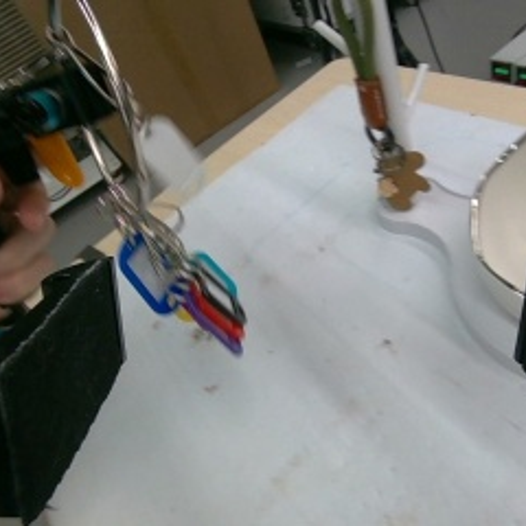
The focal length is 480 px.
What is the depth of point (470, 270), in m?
0.333
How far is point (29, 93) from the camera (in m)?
0.205
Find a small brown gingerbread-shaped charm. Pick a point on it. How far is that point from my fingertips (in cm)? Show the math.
Where the fingertips would meet: at (307, 290), depth ≈ 11.2 cm
Small brown gingerbread-shaped charm: at (404, 180), depth ≈ 37.1 cm
Ahead = object depth - fingertip depth = 37.1 - 11.2 = 25.9 cm
Right of the fingertips ≈ 9.6 cm
Down from the fingertips ≈ -7.0 cm
Distance = sqrt(ahead^2 + right^2 + down^2) = sqrt(25.9^2 + 9.6^2 + (-7.0)^2) = 28.5 cm
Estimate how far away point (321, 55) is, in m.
2.175
